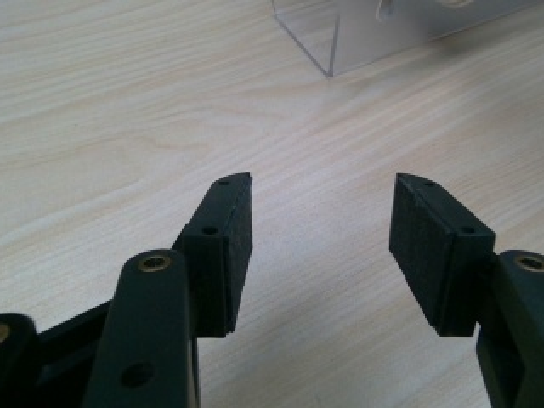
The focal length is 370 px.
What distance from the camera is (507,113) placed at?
0.185m

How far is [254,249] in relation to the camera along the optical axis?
0.484 feet

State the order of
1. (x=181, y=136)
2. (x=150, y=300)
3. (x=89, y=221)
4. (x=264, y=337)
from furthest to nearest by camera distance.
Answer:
(x=181, y=136) → (x=89, y=221) → (x=264, y=337) → (x=150, y=300)

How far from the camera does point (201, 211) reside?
88mm

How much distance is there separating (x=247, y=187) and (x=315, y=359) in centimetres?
6.6

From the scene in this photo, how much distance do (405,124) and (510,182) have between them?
0.056 m

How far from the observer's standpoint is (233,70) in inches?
7.91

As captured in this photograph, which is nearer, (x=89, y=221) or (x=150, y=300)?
(x=150, y=300)

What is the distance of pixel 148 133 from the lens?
0.179 metres

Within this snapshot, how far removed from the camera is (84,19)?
0.735 ft

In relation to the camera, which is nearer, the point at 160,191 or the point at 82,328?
the point at 82,328

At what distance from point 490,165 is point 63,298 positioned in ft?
0.620

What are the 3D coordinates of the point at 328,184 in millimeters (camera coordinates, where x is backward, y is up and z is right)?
(-163, 9, 26)

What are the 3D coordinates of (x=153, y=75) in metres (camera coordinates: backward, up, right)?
(-0.199, 0.068, -0.062)

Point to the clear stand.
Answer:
(322, 34)

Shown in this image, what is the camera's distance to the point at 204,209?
0.291ft

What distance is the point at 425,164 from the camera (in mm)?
169

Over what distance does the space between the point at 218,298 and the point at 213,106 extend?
0.128 meters
